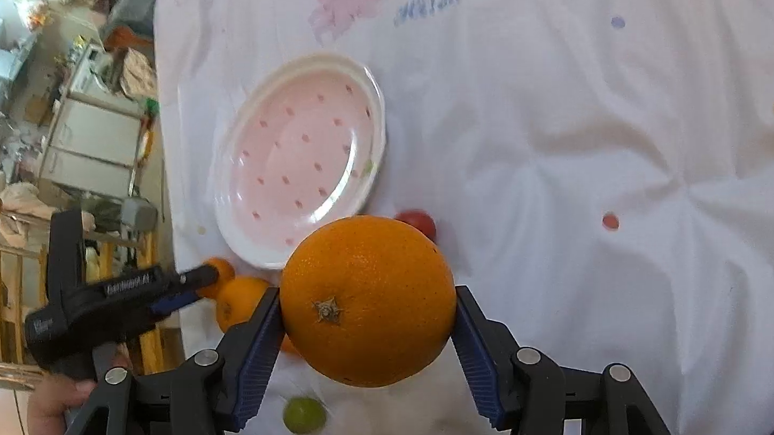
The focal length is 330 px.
1. How wide does the large orange at (366, 291) measure? Round it.
6 centimetres
2. Which is the closer of the two, the pink strawberry-pattern plate at (301, 151) or the large orange at (366, 291)?
The large orange
